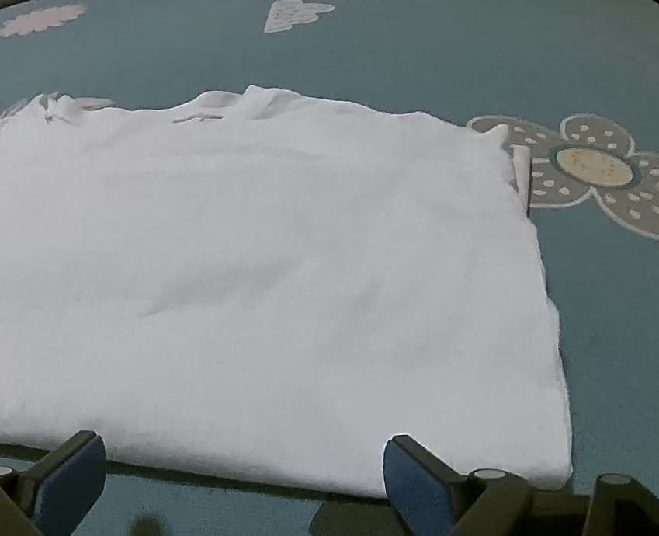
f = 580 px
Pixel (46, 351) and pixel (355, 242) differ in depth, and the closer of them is pixel (46, 351).
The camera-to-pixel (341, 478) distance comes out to 16.6 centimeters.
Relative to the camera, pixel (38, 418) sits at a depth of 18.3 centimeters.
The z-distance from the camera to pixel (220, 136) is 34.2 centimeters.
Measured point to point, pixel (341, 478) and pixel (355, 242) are 11.1 centimeters apart.
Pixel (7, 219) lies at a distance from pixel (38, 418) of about 15.0 centimeters.
